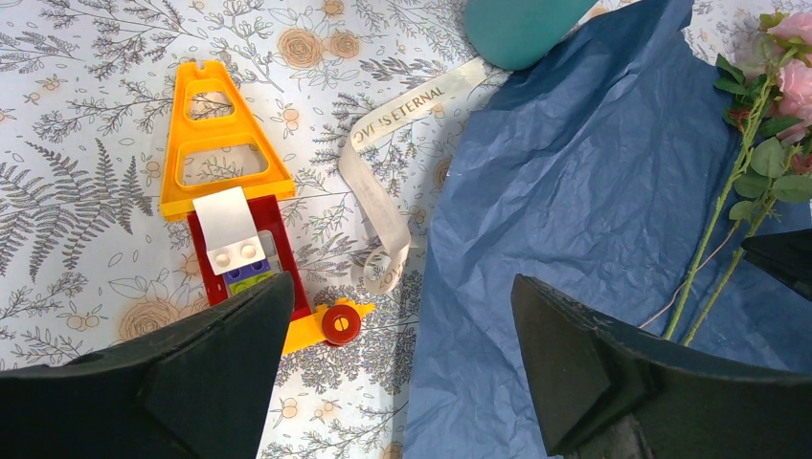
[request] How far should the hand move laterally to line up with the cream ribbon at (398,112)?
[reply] Left by 0.7 cm
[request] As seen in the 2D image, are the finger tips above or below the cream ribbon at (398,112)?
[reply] Below
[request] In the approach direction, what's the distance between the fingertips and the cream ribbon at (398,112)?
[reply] 25.4 cm
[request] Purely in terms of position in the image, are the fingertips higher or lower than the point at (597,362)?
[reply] Higher
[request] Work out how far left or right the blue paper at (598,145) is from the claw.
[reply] Right by 19.4 cm
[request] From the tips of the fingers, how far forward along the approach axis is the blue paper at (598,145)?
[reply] 25.2 cm
